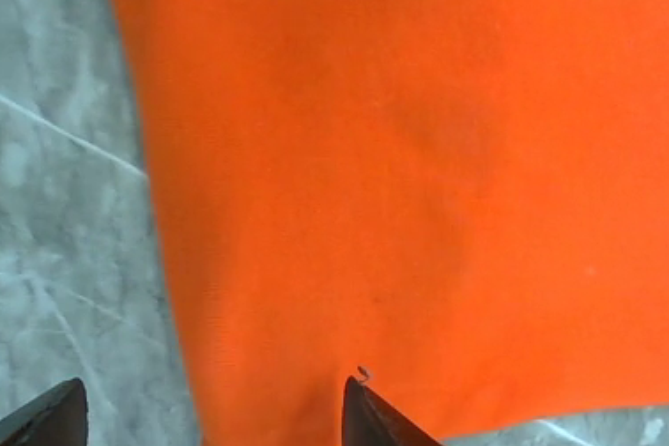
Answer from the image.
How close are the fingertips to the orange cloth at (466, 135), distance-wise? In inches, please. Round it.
The distance from the fingertips to the orange cloth at (466, 135) is 3 inches.
